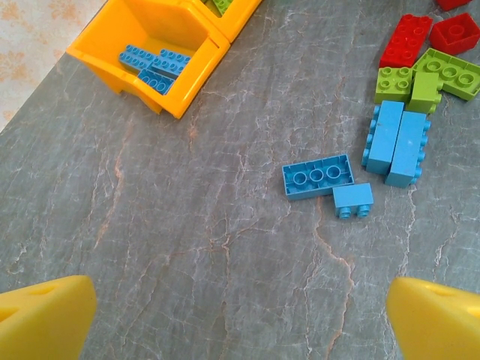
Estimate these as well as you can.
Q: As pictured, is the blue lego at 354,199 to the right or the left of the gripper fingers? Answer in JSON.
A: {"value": "right"}
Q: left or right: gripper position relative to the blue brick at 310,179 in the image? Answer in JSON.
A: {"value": "left"}
